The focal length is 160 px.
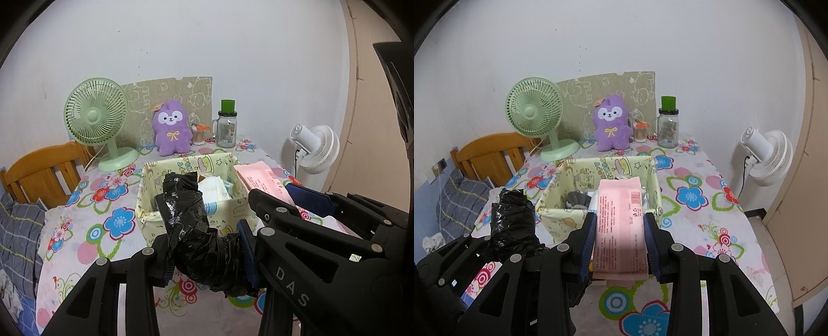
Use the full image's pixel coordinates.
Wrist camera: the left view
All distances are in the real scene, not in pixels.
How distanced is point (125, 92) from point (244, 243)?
673mm

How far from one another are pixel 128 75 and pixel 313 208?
2.273ft

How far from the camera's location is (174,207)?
0.259ft

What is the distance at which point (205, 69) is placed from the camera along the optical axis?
53.9cm

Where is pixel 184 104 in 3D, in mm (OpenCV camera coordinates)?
(-100, -315, 606)

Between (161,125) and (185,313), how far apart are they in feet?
1.822

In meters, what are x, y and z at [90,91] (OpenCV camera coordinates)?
(-0.328, -0.247, 0.295)

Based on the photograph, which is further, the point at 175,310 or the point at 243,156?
the point at 243,156

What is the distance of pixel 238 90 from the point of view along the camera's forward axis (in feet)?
2.048

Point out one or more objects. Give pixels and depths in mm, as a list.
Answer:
- black plastic bag roll (191, 233): 75 mm

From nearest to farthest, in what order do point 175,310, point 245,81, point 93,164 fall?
1. point 175,310
2. point 93,164
3. point 245,81

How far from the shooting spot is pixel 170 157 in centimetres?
54.8

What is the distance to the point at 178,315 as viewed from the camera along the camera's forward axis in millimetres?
162

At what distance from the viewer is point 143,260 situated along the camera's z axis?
2.45 inches

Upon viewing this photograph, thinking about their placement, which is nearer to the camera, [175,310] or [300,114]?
[175,310]

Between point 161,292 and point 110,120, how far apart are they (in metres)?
0.438

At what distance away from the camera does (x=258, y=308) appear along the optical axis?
16.7 cm

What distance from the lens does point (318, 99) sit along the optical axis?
734 mm
